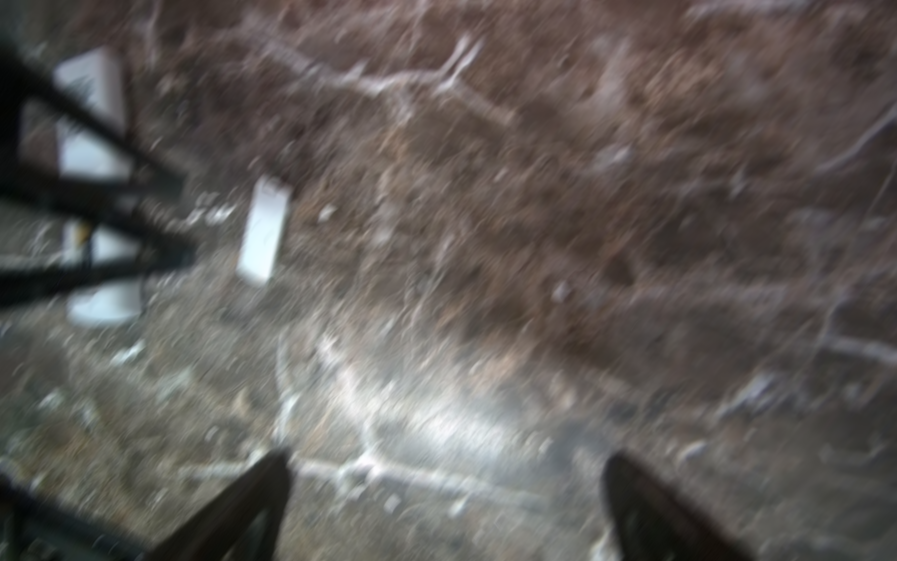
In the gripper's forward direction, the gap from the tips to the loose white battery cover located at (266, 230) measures 14 cm.
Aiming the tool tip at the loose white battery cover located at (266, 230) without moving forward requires 11 cm to the left and 3 cm up.
